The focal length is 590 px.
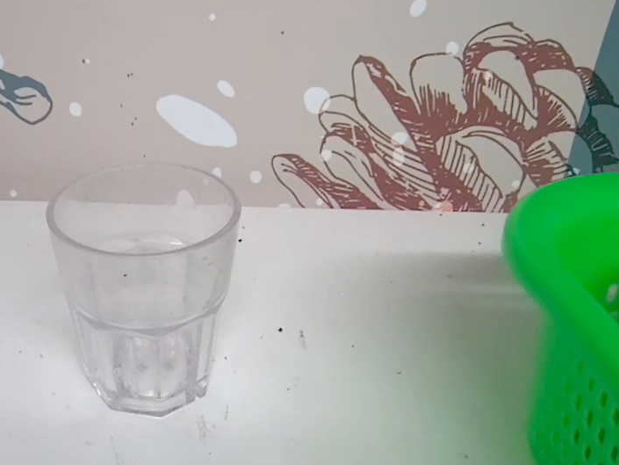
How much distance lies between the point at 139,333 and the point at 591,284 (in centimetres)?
18.7

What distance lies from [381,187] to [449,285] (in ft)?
0.380

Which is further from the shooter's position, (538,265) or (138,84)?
(138,84)

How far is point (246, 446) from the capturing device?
25.7 cm

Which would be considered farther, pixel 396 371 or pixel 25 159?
pixel 25 159

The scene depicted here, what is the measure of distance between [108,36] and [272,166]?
14.9cm

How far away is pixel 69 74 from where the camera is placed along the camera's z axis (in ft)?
1.428

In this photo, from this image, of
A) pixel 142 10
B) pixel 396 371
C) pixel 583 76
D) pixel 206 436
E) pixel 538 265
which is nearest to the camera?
pixel 538 265

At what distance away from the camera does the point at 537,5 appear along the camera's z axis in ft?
1.513

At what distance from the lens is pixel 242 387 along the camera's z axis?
289 millimetres

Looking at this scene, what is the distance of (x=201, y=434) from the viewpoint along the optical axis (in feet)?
0.851

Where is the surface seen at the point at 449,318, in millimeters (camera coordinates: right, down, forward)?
(74, 48, 362)

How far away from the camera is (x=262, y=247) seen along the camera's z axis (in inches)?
15.98

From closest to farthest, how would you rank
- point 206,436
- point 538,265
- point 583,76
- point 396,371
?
point 538,265 < point 206,436 < point 396,371 < point 583,76

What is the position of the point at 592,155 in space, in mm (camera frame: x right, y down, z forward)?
(190, -45, 499)

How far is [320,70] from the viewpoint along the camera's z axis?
17.89 inches

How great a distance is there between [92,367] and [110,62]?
0.254 m

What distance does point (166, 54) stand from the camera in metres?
0.439

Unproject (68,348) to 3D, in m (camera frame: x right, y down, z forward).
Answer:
(-0.129, 0.057, 0.296)

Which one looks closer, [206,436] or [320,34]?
[206,436]

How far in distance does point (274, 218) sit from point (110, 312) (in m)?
0.224

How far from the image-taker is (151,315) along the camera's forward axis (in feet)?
0.749

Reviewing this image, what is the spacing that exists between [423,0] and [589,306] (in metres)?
0.295
